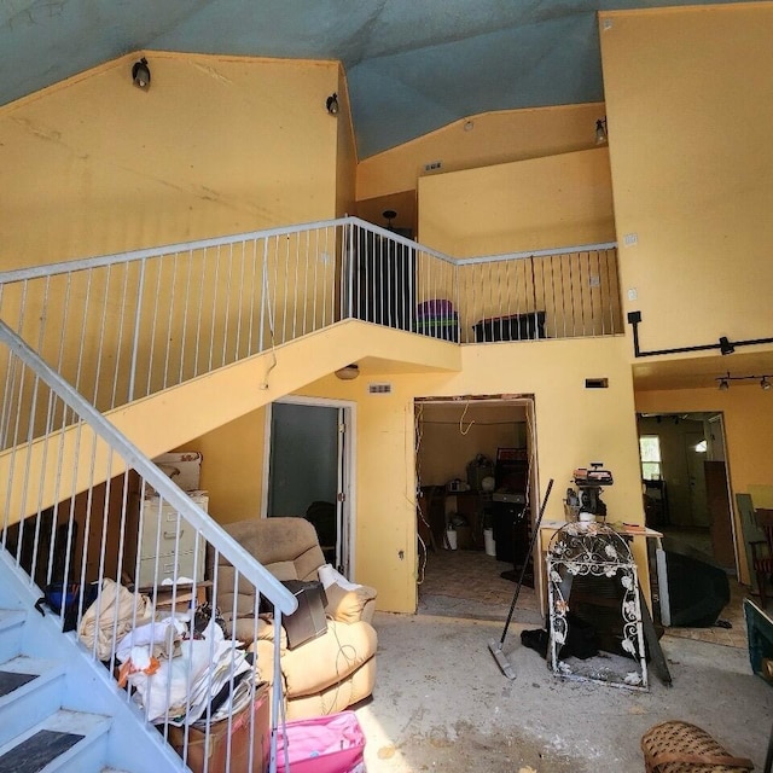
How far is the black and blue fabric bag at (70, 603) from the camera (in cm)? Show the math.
Edge pixels: (96, 582), (65, 631)
Physical size ≈ 24.4 cm
Apparent size = √((96 − 65)² + (631 − 582)²) = 58 px
Focal length ≈ 440 px
Depth = focal length × physical size / apparent size = 440 × 24.4 / 58 = 185.1 cm
